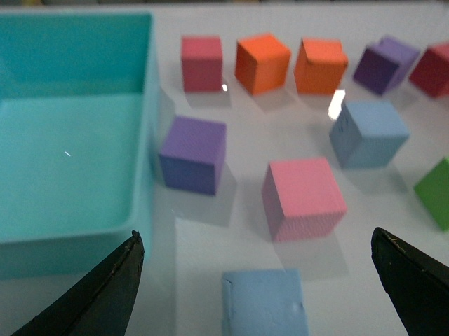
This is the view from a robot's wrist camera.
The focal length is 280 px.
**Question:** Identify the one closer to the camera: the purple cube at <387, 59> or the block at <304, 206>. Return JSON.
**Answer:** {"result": "block"}

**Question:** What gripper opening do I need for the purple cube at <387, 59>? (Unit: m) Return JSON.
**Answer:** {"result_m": 0.08}

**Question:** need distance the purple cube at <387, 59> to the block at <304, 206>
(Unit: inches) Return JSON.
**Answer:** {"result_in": 12}

